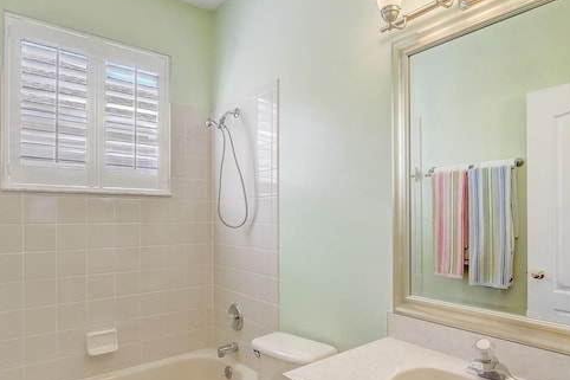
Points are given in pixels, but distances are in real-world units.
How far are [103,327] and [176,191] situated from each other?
92cm

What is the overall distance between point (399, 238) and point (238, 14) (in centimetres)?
183

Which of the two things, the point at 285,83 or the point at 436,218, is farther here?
the point at 285,83

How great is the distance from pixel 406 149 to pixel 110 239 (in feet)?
5.82

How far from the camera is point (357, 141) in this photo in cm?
158

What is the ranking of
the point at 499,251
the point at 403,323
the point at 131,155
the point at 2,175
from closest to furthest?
the point at 499,251 < the point at 403,323 < the point at 2,175 < the point at 131,155

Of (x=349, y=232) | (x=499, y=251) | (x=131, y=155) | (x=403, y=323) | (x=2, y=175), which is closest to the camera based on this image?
(x=499, y=251)

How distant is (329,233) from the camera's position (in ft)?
5.61

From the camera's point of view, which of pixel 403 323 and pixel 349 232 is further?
pixel 349 232

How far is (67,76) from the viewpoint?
2135 mm

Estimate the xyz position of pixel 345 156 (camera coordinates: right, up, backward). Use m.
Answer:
(0.27, 0.14, -1.63)

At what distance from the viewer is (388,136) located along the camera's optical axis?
1.45 metres

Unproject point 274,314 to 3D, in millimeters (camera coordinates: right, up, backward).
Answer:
(-54, -683, -2030)

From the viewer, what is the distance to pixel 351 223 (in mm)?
1597

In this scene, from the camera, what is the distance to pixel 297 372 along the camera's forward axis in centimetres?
109

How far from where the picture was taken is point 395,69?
4.68 ft

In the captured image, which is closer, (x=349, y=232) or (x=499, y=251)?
(x=499, y=251)

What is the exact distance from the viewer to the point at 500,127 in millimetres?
1150

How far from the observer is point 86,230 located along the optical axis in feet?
7.12

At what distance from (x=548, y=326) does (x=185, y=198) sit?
6.88 feet

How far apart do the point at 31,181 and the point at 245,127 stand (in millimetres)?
1198

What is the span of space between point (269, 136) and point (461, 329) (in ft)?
4.51

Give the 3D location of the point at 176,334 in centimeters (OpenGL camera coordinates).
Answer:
(-71, -95, -245)
